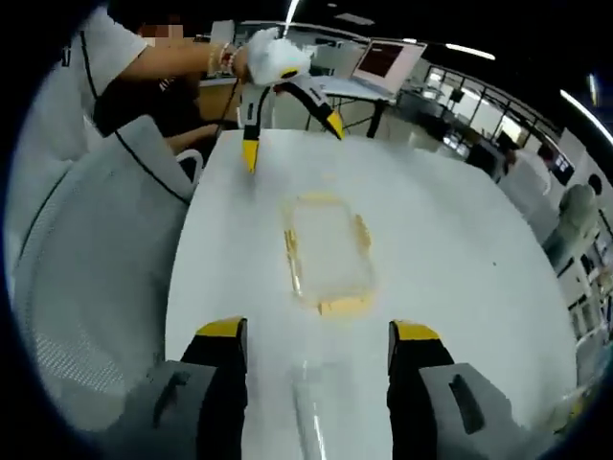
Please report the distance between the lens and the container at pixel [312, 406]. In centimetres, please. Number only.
14.8
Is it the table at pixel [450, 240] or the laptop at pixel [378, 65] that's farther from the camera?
laptop
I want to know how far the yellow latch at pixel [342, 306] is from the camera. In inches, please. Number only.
8.9
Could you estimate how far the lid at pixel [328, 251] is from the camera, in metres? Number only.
0.276
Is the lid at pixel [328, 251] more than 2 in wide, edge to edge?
yes
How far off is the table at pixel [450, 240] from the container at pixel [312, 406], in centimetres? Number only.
37.5
